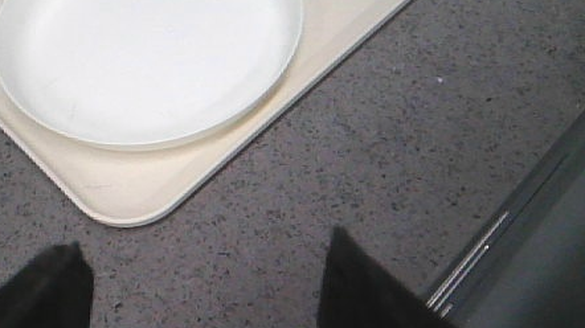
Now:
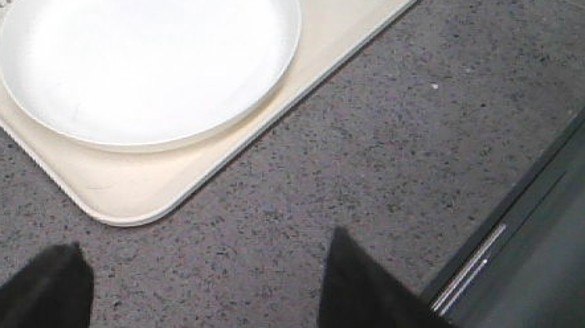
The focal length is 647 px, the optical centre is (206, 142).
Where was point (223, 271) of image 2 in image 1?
[225, 272]
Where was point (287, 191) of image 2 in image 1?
[290, 189]
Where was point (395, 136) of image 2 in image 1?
[399, 132]
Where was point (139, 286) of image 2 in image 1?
[140, 287]
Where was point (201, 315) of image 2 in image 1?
[203, 316]
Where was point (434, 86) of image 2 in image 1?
[439, 80]
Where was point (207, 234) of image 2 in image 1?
[208, 234]
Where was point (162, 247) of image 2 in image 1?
[163, 248]
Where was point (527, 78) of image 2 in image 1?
[534, 71]
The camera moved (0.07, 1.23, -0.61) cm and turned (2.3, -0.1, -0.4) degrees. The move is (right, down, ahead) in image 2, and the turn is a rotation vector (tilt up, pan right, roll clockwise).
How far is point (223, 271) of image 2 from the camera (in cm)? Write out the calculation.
Match in image 1: (225, 272)
Lens distortion: small
Corrected for the turn = (225, 272) rotated by (-2.3, 0.1, 0.4) degrees = (225, 299)
Parallax in y = 299 - 271 = 28 px
Pixels from centre = 299 - 142 = 157 px
Depth = (focal length · move down - pixels from centre · move ahead) / parallax = (647 · 1.23 - 157 · (-0.61)) / 28 = (795.81 - (-95.77)) / 28 = 891.58 / 28 = 31.8 cm
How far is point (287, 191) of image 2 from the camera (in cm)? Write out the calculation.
Match in image 1: (290, 189)
Lens distortion: small
Corrected for the turn = (290, 189) rotated by (-2.3, 0.1, 0.4) degrees = (291, 216)
Parallax in y = 216 - 191 = 25 px
Pixels from centre = 216 - 142 = 74 px
Depth = (focal length · move down - pixels from centre · move ahead) / parallax = (647 · 1.23 - 74 · (-0.61)) / 25 = (795.81 - (-45.14)) / 25 = 840.95 / 25 = 33.6 cm
